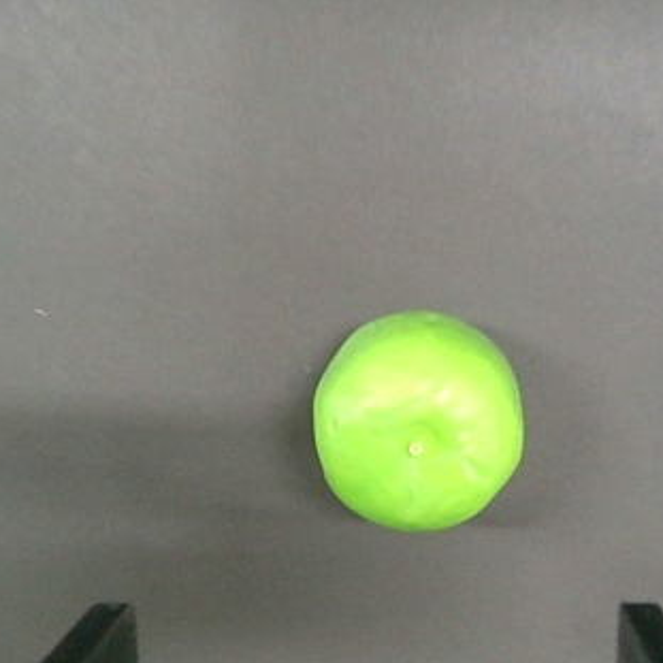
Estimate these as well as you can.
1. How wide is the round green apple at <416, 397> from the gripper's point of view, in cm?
The round green apple at <416, 397>: about 7 cm.
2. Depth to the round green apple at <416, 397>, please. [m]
Its depth is about 0.26 m.
